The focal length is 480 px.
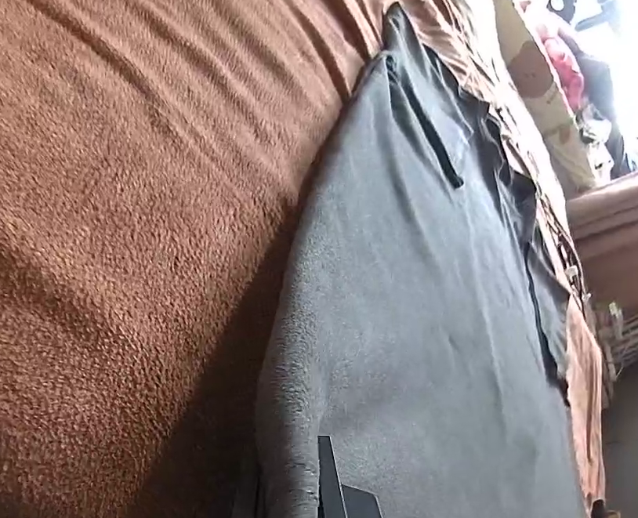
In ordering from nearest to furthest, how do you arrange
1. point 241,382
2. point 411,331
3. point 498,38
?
point 241,382 < point 411,331 < point 498,38

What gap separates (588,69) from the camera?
1659mm

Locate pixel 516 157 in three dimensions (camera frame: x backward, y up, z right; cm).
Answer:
(-81.3, 19.0, 35.7)

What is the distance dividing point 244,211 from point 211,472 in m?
0.094

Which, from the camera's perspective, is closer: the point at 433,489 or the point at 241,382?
the point at 241,382

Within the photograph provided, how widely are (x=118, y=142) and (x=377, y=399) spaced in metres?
0.140

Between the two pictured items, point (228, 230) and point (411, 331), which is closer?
point (228, 230)

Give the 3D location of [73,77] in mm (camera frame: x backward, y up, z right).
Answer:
(-130, 59, -75)

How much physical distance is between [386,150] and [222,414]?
21.6 cm

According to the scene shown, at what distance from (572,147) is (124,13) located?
1901mm

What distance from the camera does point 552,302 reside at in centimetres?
69.2

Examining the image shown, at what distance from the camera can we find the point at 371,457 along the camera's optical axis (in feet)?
0.577

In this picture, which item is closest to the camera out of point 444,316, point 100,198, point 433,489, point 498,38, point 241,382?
point 100,198

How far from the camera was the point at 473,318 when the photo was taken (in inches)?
13.37

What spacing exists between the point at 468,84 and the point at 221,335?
2.214 feet

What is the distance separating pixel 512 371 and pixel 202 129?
1.079ft

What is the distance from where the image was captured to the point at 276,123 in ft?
0.725

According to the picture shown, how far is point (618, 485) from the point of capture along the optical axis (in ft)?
4.825

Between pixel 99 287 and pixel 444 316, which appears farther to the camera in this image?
pixel 444 316

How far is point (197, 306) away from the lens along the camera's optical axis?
142mm

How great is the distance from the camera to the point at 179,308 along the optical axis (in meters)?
0.136

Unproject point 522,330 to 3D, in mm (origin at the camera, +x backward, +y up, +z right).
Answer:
(-465, -68, 211)

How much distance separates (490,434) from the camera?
298mm
